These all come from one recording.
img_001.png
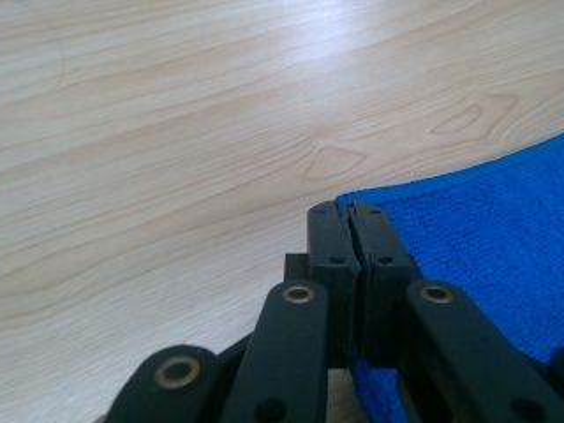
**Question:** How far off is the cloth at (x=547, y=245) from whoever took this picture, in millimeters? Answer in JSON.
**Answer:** {"estimate_mm": 152}

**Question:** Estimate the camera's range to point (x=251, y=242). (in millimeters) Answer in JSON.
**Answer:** {"estimate_mm": 147}

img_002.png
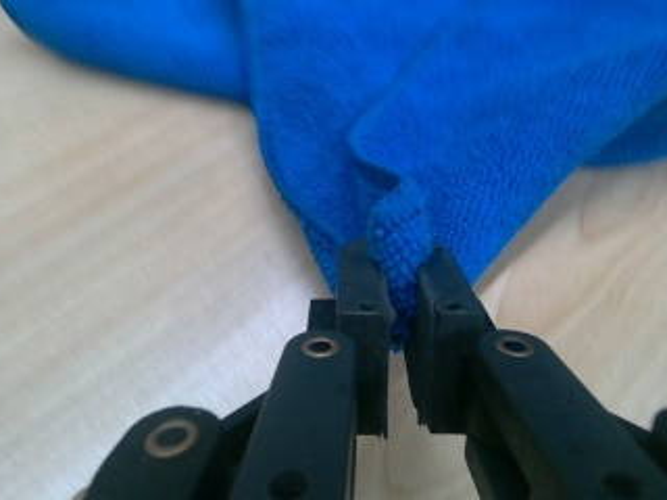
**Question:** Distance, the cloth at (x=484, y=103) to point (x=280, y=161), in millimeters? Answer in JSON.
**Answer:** {"estimate_mm": 70}

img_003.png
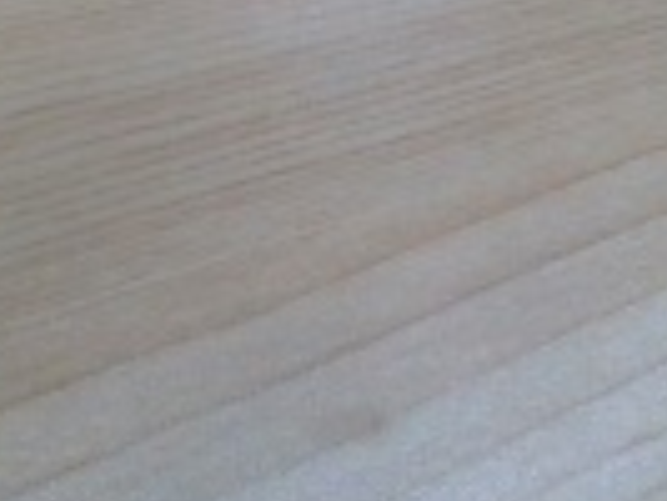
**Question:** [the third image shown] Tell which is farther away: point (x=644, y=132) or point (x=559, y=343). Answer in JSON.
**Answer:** {"estimate": "point (x=644, y=132)"}

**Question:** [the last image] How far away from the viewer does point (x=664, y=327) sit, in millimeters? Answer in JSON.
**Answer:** {"estimate_mm": 158}

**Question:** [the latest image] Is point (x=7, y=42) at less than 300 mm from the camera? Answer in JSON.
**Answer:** {"estimate": true}

